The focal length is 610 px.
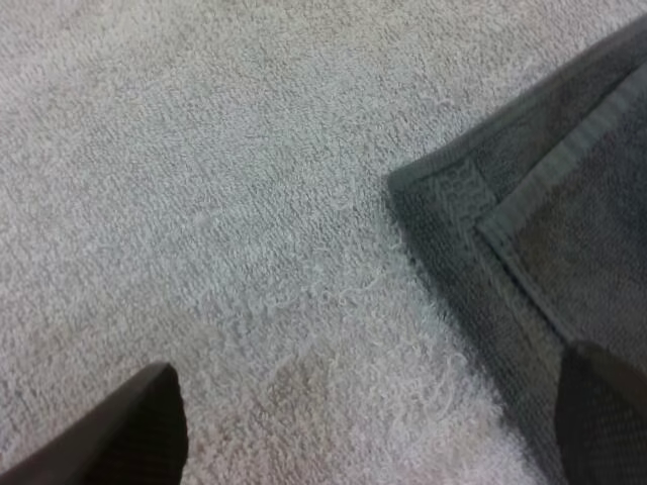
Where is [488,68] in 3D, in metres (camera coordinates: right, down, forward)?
(0.070, -0.084, 0.282)

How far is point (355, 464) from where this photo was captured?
0.230m

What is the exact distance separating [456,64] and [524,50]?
3.5 cm

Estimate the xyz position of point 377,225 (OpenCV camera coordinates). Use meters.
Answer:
(0.017, -0.011, 0.251)

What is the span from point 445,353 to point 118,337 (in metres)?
0.124

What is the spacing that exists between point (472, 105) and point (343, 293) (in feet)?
0.345

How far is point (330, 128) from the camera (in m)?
0.260

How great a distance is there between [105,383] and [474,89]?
196mm

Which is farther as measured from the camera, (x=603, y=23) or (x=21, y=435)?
(x=603, y=23)

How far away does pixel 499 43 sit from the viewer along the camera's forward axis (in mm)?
286

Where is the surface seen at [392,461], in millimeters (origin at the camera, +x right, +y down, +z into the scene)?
(21, 79, 233)

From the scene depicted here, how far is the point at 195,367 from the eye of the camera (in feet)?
0.739

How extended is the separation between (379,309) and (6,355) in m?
0.135

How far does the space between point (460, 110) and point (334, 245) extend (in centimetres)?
8.6

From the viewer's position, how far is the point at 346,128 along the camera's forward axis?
0.858 feet

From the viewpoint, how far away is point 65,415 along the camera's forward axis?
0.214 m

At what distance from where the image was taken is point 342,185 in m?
0.254

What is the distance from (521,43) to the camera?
288mm

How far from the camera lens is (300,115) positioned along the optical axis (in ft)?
0.852
